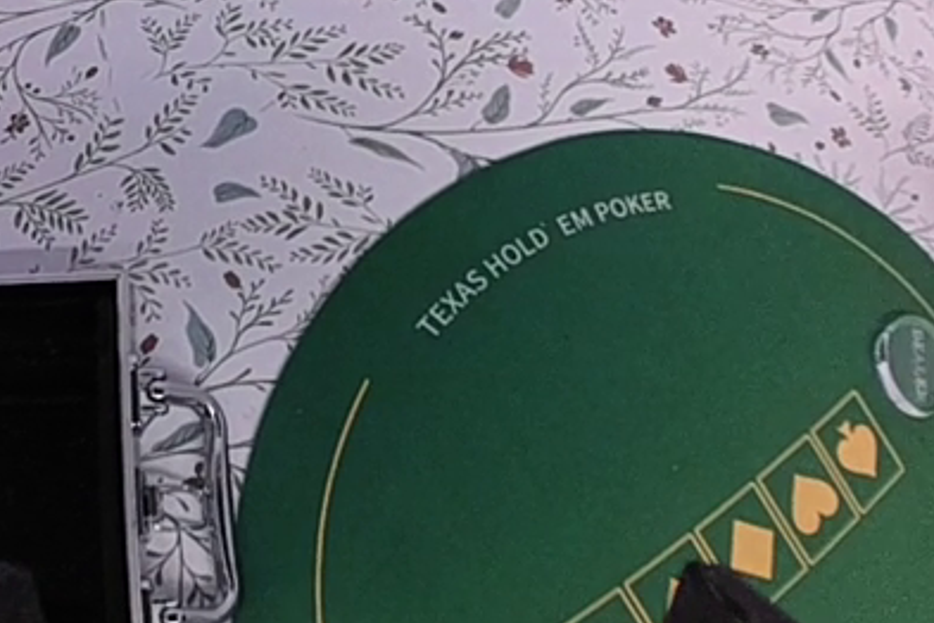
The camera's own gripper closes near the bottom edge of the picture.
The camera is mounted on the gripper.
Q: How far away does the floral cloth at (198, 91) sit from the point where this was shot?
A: approx. 17.1 inches
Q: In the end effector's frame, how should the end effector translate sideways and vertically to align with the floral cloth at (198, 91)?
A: left: 3.4 inches / down: 1.7 inches
